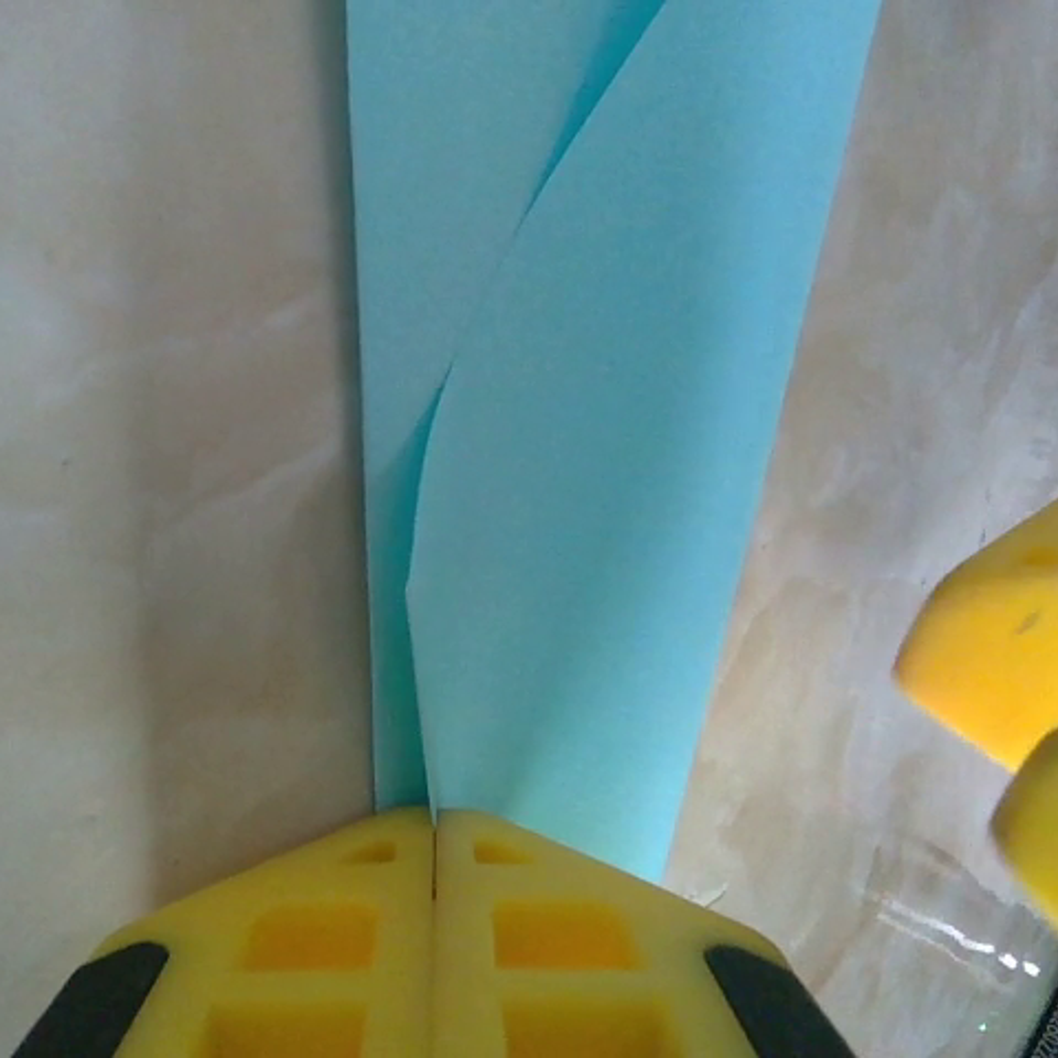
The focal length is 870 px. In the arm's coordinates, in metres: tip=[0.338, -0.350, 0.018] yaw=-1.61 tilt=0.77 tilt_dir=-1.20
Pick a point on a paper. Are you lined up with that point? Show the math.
Paper: at (609, 336)
Where the gripper would land if lowered vertically: (420, 844)
Gap right in the image ≈ 0.022 m
Gap up in the image ≈ 0.055 m
Image right, in the arm's axes = (cos(yaw), sin(yaw)) = (cos(-1.61), sin(-1.61)) = (-0.039, -0.999)
Image up, in the arm's axes = (-sin(yaw), cos(yaw)) = (0.999, -0.039)
Move = gap right * image right + gap up * image up = 0.022 * (-0.039, -0.999) + 0.055 * (0.999, -0.039) = (0.054, -0.024) m
Goal = tip + move = (0.338, -0.350) + (0.054, -0.024) = (0.392, -0.374) m
Length of the move = sqrt(0.054^2 + (-0.024)^2) = 0.059 m
Lined up (within 0.02 m)? 0.059 >= 0.02, so no
